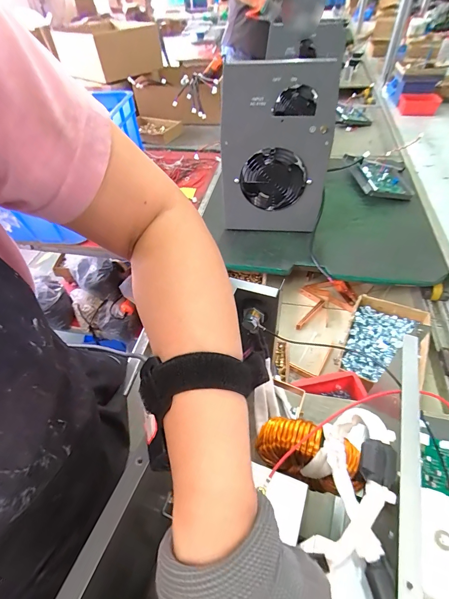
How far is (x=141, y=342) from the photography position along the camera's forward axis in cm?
61.2

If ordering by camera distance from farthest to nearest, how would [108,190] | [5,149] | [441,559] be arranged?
1. [441,559]
2. [108,190]
3. [5,149]

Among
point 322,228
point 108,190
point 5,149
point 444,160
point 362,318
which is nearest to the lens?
point 5,149

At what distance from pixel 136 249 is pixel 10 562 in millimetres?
237

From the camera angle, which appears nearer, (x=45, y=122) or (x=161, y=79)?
(x=45, y=122)

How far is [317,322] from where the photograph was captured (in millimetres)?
720

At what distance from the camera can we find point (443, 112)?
1300 millimetres

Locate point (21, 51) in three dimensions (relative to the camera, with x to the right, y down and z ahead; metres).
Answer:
(-0.099, -0.121, 0.153)

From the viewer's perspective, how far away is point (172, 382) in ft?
0.60

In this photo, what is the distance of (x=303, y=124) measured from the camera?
0.61 meters

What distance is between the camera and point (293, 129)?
62.1 centimetres

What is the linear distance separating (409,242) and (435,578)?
0.73 meters

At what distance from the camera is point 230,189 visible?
2.492 ft

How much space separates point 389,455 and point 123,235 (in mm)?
252

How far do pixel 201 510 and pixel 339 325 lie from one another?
625mm

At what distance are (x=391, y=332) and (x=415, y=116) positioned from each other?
1.14 meters

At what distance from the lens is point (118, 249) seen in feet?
0.76

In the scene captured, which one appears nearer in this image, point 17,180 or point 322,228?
point 17,180

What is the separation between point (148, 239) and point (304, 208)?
24.43 inches

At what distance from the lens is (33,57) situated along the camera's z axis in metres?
0.16

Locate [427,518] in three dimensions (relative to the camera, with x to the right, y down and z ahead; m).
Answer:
(0.175, 0.189, 0.270)

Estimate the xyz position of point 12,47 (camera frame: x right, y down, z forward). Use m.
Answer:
(-0.102, -0.121, 0.150)

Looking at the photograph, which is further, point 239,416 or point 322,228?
point 322,228
